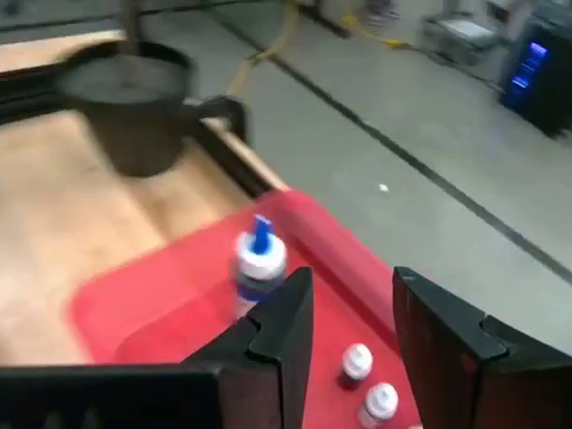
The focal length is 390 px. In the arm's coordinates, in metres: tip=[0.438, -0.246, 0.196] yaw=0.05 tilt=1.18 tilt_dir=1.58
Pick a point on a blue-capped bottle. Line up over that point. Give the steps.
Blue-capped bottle: at (257, 256)
Where the gripper would land: below the image
Offset right in the image: about -0.038 m
Offset up in the image: about 0.087 m
Image right, in the arm's axes = (cos(yaw), sin(yaw)) = (cos(0.05), sin(0.05)) = (0.999, 0.050)
Image up, in the arm's axes = (-sin(yaw), cos(yaw)) = (-0.050, 0.999)
Move = offset right * image right + offset up * image up = -0.038 * (0.999, 0.050) + 0.087 * (-0.050, 0.999) = (-0.042, 0.085) m
Goal = tip + move = (0.438, -0.246) + (-0.042, 0.085) = (0.396, -0.161) m
Distance to move = sqrt((-0.042)^2 + 0.085^2) = 0.095 m
Lined up before the move (within 0.02 m)? 0.095 >= 0.02, so no
